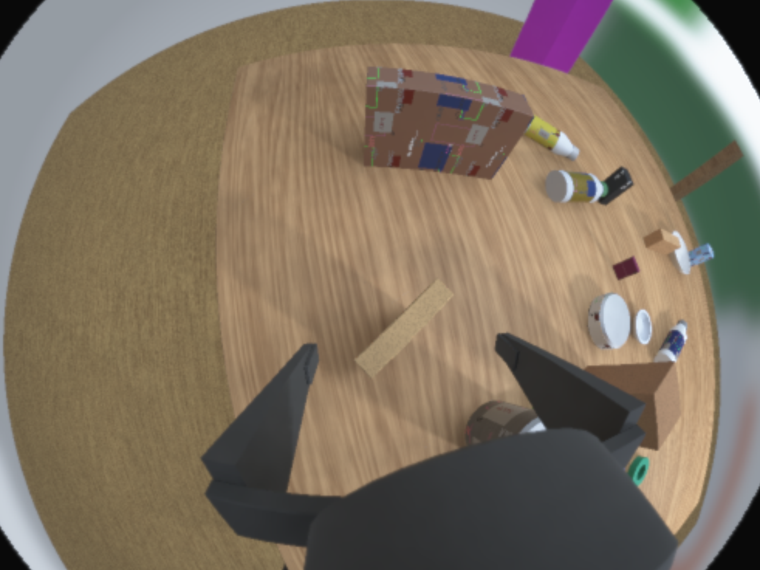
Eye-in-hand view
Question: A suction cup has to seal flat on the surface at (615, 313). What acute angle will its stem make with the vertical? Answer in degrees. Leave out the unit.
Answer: 0

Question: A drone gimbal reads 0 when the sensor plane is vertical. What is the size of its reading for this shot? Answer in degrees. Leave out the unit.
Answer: 75

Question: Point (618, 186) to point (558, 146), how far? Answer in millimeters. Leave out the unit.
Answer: 134

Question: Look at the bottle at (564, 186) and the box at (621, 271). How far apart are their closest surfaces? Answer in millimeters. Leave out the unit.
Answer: 113

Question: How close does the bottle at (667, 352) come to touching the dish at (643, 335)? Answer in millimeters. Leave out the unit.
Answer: 47

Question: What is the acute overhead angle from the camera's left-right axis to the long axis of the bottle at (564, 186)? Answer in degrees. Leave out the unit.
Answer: 11

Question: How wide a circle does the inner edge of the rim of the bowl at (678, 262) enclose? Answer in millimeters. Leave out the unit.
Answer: 108

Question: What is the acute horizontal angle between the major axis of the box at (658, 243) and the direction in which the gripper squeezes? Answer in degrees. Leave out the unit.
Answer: 5

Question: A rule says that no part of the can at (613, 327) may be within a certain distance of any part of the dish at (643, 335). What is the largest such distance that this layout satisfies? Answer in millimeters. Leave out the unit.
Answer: 45

